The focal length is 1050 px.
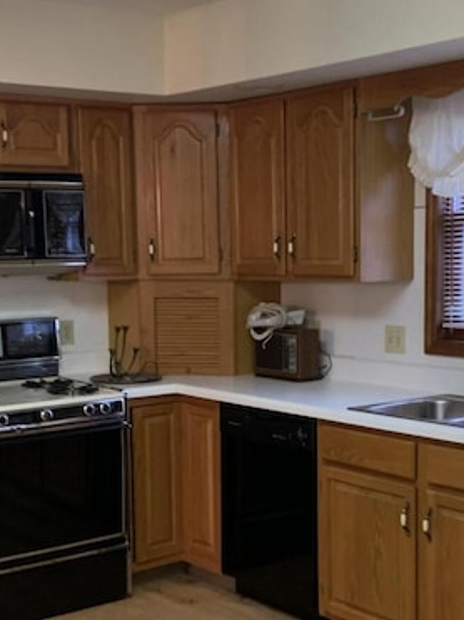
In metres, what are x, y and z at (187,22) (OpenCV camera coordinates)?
(-0.19, -1.20, 4.56)

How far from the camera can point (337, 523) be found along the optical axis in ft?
12.7

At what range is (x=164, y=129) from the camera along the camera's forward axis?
15.8ft

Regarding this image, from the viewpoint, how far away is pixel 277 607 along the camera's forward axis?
4.26 metres

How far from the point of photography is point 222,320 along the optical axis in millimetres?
4852

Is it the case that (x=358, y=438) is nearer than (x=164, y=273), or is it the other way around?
(x=358, y=438)

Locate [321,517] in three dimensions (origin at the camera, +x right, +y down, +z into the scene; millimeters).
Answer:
(339, 785, 3938)

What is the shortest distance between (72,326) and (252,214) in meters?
1.05

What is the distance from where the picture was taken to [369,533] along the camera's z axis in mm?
3731

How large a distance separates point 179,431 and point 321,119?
1475 mm

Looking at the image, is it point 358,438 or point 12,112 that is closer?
point 358,438

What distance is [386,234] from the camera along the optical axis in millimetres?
4287

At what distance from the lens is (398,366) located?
442 cm

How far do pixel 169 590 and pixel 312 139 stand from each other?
6.68 ft

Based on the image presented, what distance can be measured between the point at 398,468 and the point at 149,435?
1361 millimetres

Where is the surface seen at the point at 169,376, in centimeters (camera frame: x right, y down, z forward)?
(-29, 31, 490)

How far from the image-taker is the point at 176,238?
4.84 meters

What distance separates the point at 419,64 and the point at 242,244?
47.7 inches

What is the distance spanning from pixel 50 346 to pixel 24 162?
86cm

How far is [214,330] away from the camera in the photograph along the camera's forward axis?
4.87 metres

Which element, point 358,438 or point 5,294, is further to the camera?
point 5,294
